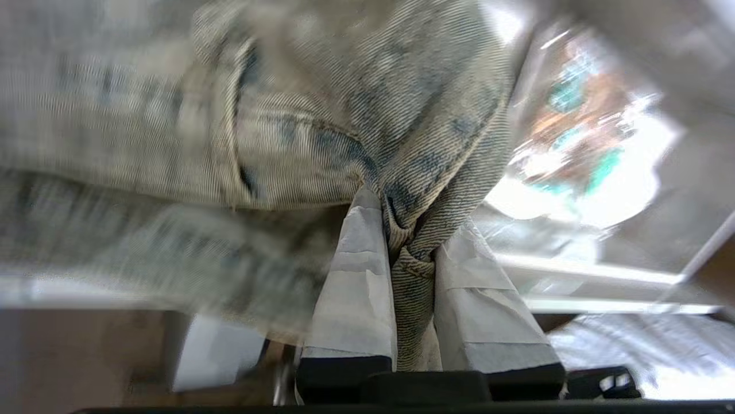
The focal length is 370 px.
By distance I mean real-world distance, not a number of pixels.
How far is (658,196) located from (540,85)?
43.5 centimetres

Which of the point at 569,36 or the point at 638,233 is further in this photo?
the point at 638,233

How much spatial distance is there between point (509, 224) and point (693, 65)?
31.4 cm

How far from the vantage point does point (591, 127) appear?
20.97 inches

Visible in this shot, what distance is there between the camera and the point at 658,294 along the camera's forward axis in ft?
1.76

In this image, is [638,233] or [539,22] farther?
[638,233]

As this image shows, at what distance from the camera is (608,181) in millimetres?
619

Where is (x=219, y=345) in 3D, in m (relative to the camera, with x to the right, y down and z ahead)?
(-0.290, 0.251, 0.706)

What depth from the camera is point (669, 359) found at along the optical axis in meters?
1.15

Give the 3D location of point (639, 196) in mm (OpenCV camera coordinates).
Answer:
(495, -31, 686)

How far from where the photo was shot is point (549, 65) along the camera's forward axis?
1.493 ft

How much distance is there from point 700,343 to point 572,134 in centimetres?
124.0

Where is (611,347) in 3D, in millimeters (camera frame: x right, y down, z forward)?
(727, 404, 1125)

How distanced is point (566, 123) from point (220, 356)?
711 millimetres

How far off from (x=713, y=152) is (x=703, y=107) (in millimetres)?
86

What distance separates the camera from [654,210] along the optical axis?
707 millimetres

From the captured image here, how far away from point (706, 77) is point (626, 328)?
0.99 metres

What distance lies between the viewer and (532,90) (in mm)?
456

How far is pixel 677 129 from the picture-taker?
27.11 inches

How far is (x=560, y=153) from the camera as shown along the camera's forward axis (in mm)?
527
